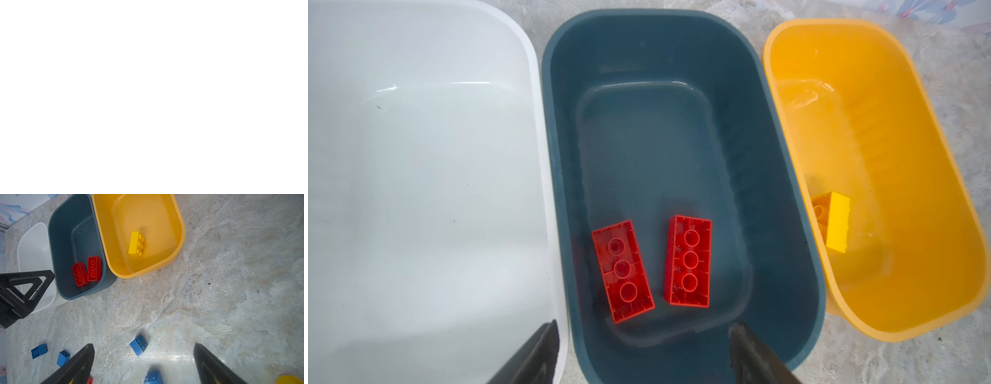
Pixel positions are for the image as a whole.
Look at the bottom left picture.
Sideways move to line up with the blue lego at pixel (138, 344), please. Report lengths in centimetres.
Left by 1 centimetre
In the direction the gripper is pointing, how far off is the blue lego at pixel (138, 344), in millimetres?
97 millimetres
